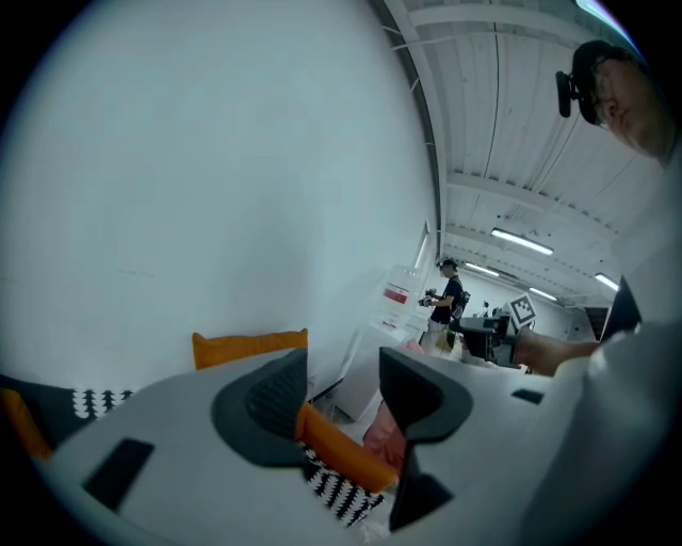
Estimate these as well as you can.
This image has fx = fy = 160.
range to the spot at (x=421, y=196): 167.1 centimetres.
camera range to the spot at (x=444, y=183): 181.4 centimetres.
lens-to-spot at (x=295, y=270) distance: 59.6 centimetres.
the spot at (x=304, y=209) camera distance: 53.8 centimetres.
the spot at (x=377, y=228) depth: 102.4 centimetres.
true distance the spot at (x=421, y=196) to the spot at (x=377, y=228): 112.4 centimetres.
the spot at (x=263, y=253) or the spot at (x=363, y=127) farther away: The spot at (x=363, y=127).
